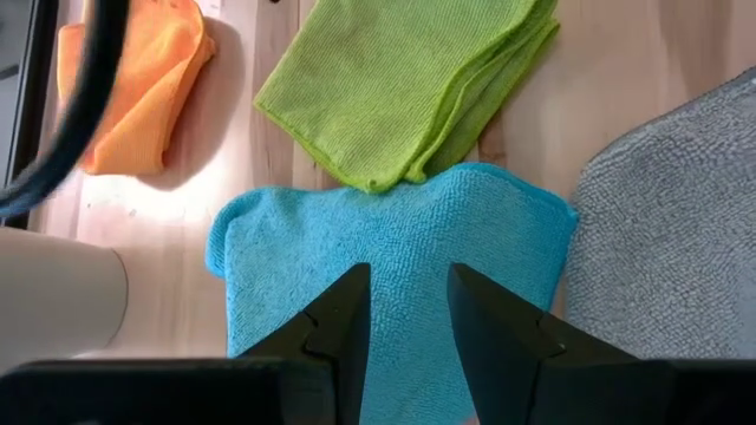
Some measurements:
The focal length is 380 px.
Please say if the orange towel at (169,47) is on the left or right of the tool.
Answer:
left
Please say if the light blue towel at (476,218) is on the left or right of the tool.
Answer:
right
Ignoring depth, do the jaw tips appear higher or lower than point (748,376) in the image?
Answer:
higher
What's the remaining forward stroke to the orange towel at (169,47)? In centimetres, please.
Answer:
25 centimetres
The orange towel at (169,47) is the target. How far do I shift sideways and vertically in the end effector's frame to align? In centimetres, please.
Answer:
19 centimetres left, 8 centimetres up
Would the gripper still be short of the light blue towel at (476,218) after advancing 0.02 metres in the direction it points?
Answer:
yes
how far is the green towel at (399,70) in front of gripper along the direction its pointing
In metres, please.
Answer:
0.13 metres
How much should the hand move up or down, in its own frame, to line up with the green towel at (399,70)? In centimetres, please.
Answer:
6 centimetres up
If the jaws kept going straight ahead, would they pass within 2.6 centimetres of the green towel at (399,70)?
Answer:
no
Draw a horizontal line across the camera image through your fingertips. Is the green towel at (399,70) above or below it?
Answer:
above
